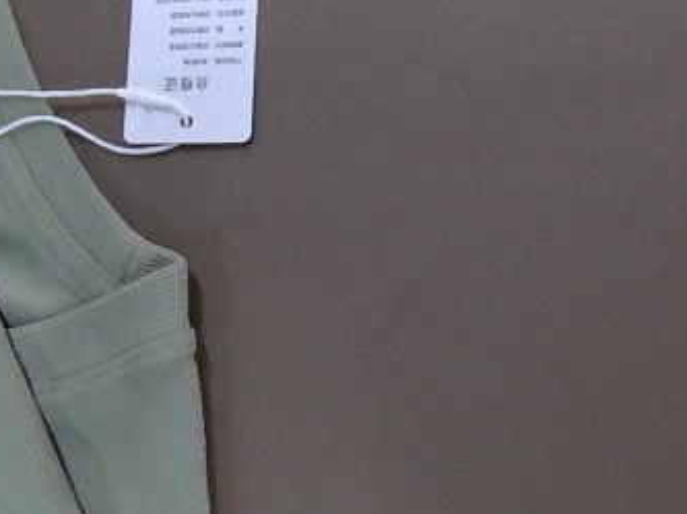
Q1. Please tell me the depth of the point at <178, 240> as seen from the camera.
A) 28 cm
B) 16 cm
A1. A

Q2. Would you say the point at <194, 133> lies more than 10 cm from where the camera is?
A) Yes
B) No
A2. A

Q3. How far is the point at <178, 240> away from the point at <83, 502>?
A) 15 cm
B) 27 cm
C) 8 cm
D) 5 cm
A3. C

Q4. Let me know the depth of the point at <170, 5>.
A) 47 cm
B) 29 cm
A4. B

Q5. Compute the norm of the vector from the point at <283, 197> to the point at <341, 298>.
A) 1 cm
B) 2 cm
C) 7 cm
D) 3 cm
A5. D

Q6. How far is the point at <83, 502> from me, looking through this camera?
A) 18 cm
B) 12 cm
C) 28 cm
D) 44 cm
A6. C

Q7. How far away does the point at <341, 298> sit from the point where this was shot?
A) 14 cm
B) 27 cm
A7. B

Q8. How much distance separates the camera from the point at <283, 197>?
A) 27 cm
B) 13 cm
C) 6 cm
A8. A

